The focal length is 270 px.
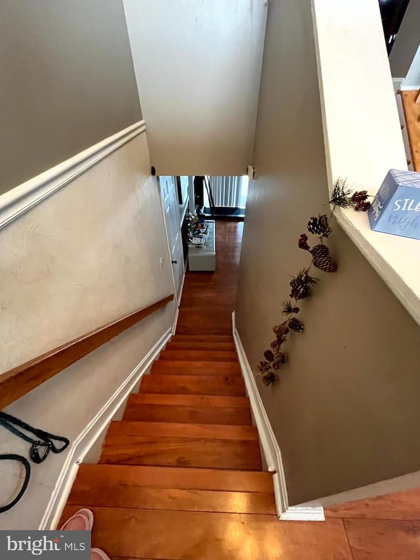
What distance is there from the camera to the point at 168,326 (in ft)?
11.0

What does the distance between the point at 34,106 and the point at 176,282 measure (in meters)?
3.32

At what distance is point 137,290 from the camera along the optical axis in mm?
1960

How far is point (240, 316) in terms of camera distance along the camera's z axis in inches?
115

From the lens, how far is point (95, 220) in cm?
124

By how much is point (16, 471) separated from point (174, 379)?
1.34 metres

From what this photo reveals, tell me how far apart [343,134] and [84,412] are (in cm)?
145

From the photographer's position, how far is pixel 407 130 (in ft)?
4.09

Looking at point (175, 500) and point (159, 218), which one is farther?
point (159, 218)

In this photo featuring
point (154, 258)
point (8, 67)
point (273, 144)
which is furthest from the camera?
point (154, 258)

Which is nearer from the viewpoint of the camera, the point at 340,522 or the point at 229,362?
the point at 340,522

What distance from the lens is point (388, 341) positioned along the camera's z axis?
1.67ft

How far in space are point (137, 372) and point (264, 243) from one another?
4.28ft

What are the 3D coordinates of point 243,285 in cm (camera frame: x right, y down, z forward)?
(33, 6, 271)

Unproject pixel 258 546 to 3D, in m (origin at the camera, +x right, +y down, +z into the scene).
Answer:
(0.18, 0.98, 1.00)

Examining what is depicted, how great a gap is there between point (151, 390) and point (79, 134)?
169 cm

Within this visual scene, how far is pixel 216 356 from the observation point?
280cm

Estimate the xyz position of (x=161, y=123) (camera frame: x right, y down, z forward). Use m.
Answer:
(-0.37, -1.20, 2.08)

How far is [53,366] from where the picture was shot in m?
0.86

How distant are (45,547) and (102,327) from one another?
73cm

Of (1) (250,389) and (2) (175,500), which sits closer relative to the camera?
(2) (175,500)

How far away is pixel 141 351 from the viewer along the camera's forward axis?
7.04 feet

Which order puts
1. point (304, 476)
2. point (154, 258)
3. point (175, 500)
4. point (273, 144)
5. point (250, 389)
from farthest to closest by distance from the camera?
point (154, 258) → point (250, 389) → point (273, 144) → point (175, 500) → point (304, 476)
